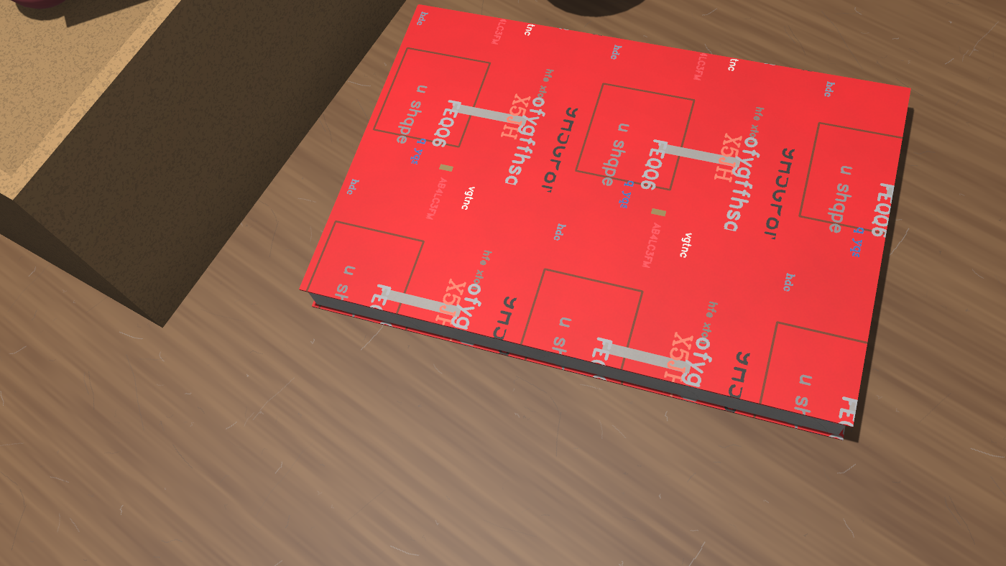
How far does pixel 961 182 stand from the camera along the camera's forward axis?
42.7 cm

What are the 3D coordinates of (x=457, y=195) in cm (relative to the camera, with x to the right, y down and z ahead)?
(-2.0, -3.9, 43.2)

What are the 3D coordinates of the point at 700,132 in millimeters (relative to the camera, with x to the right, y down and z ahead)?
(88, -67, 430)

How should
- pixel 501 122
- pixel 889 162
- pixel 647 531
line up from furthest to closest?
1. pixel 501 122
2. pixel 889 162
3. pixel 647 531

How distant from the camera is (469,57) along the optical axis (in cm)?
46.2

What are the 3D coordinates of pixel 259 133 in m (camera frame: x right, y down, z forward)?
(-0.112, -0.069, 0.444)

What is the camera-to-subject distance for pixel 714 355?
387 mm

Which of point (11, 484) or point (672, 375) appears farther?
point (11, 484)

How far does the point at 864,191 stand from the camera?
1.343ft

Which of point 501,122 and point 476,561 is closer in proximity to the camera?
point 476,561

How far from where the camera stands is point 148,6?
0.522 m

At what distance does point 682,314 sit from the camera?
396mm

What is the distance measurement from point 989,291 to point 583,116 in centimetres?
18.9

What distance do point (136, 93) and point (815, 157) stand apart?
11.00 inches

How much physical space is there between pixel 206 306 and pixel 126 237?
2.40 inches

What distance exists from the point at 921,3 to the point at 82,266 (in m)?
0.405

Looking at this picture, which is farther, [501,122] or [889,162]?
[501,122]

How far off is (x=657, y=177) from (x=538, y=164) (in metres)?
0.053

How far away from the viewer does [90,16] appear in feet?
1.720

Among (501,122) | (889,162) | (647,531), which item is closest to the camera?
(647,531)

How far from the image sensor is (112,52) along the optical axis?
0.512m

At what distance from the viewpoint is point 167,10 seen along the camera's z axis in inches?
14.29

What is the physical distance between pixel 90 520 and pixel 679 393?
9.99 inches
